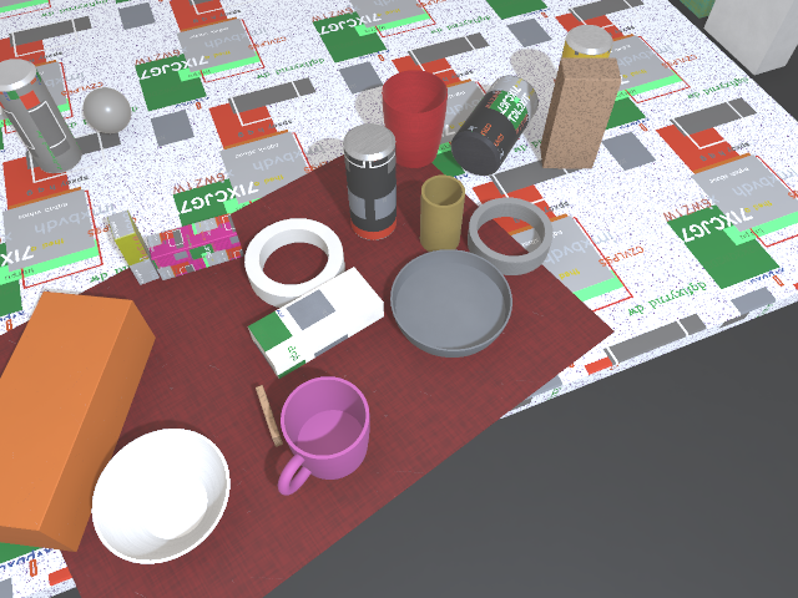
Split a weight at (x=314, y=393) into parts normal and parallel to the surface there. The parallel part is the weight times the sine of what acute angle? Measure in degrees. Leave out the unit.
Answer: 87
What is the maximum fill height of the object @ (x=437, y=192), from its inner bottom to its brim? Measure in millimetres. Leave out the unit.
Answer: 76
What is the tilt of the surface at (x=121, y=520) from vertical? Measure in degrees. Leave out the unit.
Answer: 36
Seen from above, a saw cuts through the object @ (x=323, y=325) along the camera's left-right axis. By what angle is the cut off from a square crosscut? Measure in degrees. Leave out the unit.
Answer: 55
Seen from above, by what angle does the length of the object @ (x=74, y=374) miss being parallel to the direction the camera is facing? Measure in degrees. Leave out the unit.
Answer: 7
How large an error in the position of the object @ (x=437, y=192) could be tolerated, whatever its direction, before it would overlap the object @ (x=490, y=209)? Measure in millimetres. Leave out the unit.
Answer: 9
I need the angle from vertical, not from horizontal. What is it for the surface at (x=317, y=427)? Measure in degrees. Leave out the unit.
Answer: 90
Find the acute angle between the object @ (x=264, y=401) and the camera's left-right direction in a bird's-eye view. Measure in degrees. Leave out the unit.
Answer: 67
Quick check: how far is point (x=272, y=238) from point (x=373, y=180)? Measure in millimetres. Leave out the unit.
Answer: 142
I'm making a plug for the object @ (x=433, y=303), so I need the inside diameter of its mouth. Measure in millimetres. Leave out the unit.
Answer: 123
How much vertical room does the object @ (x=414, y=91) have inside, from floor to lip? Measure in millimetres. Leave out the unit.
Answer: 87
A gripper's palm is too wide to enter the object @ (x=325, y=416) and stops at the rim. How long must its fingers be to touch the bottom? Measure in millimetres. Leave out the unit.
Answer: 58
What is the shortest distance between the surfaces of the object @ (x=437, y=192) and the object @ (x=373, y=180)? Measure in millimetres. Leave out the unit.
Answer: 29
